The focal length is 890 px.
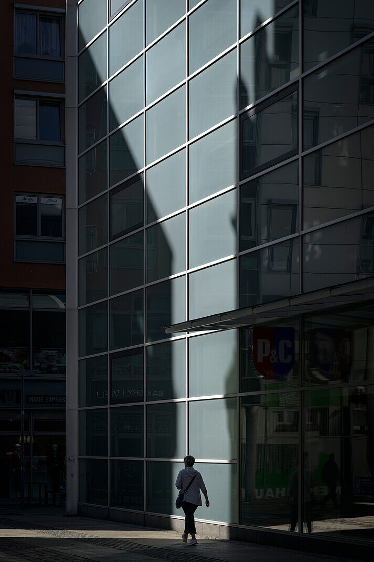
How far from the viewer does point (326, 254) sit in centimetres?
1386

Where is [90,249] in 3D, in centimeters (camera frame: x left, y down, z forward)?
(255, -84, 2366)

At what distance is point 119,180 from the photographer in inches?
871

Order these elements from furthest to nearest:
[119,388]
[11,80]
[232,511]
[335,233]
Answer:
[11,80]
[119,388]
[232,511]
[335,233]

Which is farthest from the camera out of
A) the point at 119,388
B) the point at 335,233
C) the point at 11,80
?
the point at 11,80

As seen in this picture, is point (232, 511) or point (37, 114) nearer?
point (232, 511)

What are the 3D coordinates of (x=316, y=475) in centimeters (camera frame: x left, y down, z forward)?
(-203, 305, 1399)

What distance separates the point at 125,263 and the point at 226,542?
7912 mm

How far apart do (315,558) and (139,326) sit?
8571 millimetres

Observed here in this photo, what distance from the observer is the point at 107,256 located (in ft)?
74.0

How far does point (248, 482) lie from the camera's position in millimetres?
15848

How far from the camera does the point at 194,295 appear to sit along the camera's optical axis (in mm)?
18203

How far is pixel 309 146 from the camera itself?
48.0ft

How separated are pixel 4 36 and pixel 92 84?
1022cm

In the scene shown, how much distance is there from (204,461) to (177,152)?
21.6 ft

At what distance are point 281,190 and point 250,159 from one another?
1.41 m

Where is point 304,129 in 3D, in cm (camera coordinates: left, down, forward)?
(-194, -251, 1477)

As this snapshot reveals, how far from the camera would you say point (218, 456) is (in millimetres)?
16857

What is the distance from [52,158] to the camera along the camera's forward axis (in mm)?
32946

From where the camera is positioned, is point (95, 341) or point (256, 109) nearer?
point (256, 109)

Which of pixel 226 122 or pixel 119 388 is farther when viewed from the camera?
pixel 119 388

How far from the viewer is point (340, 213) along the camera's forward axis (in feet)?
44.6

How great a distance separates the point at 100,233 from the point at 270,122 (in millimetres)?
8341
